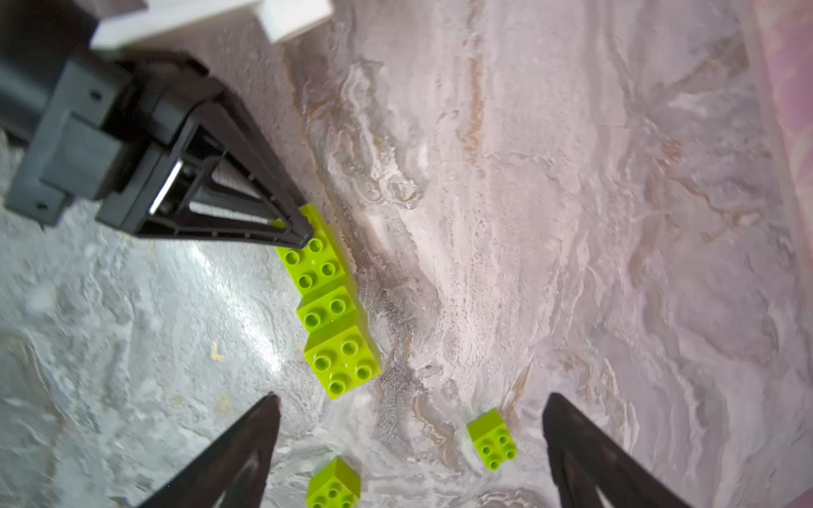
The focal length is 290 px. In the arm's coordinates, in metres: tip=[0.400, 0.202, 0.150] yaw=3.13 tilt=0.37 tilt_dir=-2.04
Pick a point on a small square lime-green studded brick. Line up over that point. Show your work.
Small square lime-green studded brick: at (495, 445)
Where the gripper would land: (379, 291)
Gap right in the image ≈ 0.098 m
Gap up in the image ≈ -0.125 m
Image right, in the arm's axes = (cos(yaw), sin(yaw)) = (cos(3.13), sin(3.13)) = (-1.000, 0.012)
Image up, in the arm's axes = (-sin(yaw), cos(yaw)) = (-0.012, -1.000)
Move = gap right * image right + gap up * image up = 0.098 * (-1.000, 0.012) + (-0.125) * (-0.012, -1.000) = (-0.097, 0.126) m
Target = tip + move = (0.400, 0.202) + (-0.097, 0.126) = (0.303, 0.328) m
Length of the move = sqrt((-0.097)^2 + 0.126^2) = 0.159 m
Lined up before moving (within 0.02 m)? 0.159 >= 0.02, so no
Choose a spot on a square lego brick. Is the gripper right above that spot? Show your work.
Square lego brick: at (343, 355)
Where the gripper would land: (379, 291)
Gap right in the image ≈ -0.025 m
Gap up in the image ≈ -0.011 m
Image right, in the arm's axes = (cos(yaw), sin(yaw)) = (cos(3.13), sin(3.13)) = (-1.000, 0.012)
Image up, in the arm's axes = (-sin(yaw), cos(yaw)) = (-0.012, -1.000)
Move = gap right * image right + gap up * image up = -0.025 * (-1.000, 0.012) + (-0.011) * (-0.012, -1.000) = (0.025, 0.011) m
Target = tip + move = (0.400, 0.202) + (0.025, 0.011) = (0.425, 0.213) m
Length of the move = sqrt(0.025^2 + 0.011^2) = 0.027 m
Lined up (within 0.02 m)? 0.027 >= 0.02, so no
